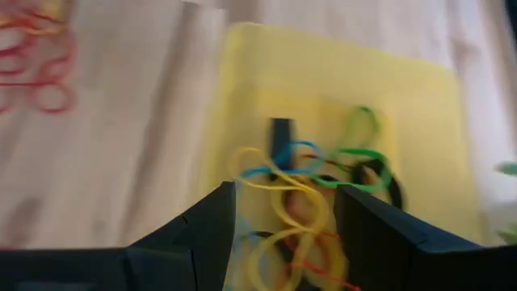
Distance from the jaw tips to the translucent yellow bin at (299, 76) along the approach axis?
142 mm ahead.
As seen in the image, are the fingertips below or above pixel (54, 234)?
The fingertips appear above pixel (54, 234) in the image.
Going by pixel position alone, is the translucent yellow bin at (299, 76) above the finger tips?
Yes.
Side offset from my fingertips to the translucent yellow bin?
21 mm to the right, more or less.
